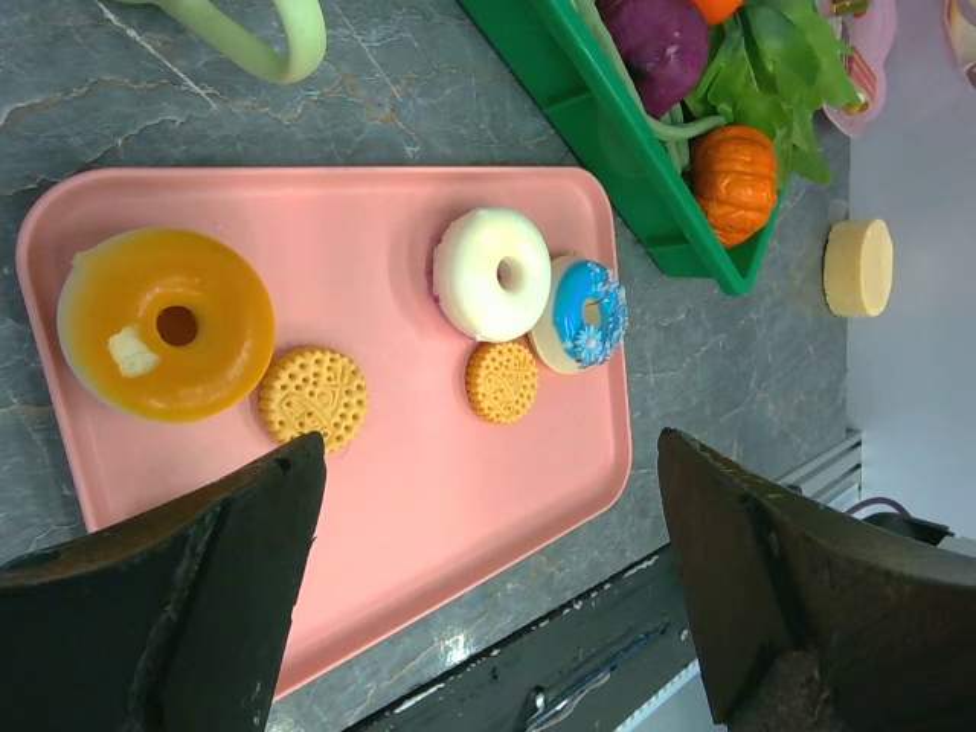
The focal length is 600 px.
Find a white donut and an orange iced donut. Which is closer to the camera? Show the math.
White donut: at (493, 273), depth ≈ 29.3 cm
Orange iced donut: at (163, 311), depth ≈ 20.3 cm
Comparison: 20.3 < 29.3
Answer: orange iced donut
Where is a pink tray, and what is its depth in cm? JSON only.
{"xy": [443, 496], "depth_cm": 32.0}
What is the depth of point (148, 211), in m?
0.22
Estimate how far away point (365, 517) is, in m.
0.29
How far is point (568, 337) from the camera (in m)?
0.33
